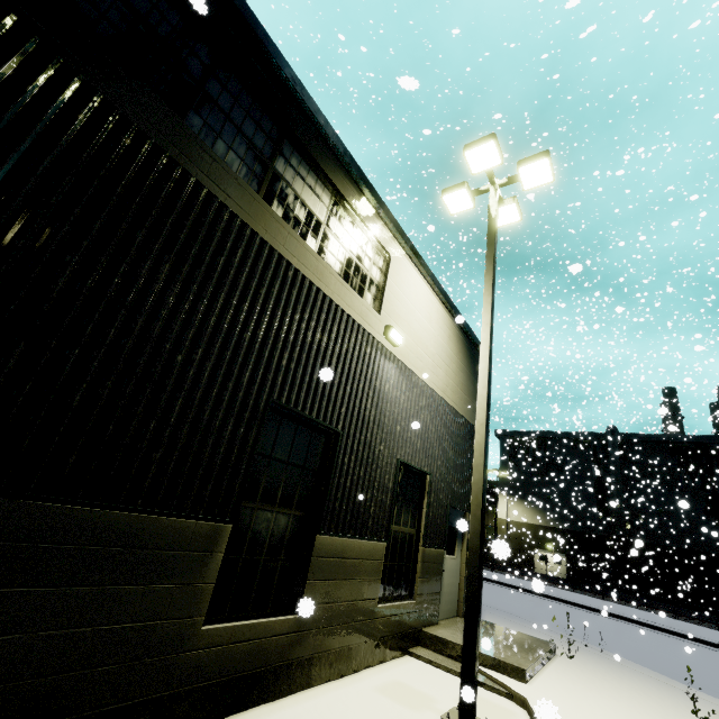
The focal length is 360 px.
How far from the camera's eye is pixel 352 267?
266 inches

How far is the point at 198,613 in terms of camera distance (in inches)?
146

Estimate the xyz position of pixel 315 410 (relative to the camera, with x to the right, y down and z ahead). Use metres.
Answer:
(-0.66, 0.77, 5.39)

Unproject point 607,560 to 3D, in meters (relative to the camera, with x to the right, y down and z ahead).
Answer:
(24.94, 20.19, 36.19)

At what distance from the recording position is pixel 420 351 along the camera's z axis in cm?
847

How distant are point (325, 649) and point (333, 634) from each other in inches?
8.4

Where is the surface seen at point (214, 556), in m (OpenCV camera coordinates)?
(-1.58, 2.14, 3.90)

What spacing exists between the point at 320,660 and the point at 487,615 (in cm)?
850

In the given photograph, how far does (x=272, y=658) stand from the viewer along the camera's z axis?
14.4ft

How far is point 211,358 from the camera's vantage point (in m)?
4.08

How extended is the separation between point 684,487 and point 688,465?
7.13ft

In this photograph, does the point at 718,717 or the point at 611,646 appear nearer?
the point at 718,717

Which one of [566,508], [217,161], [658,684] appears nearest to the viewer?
[217,161]

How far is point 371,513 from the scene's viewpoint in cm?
632

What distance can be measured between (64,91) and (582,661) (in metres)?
13.1

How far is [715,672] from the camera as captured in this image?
36.3 feet

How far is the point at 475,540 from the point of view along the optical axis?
5.49 m

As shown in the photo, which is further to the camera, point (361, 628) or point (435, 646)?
point (435, 646)

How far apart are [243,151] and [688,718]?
11473 millimetres

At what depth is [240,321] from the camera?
445 centimetres

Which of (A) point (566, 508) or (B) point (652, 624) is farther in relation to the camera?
(A) point (566, 508)

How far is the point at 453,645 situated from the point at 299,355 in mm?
6404

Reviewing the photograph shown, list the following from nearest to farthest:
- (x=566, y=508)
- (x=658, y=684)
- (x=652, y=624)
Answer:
(x=658, y=684) → (x=652, y=624) → (x=566, y=508)
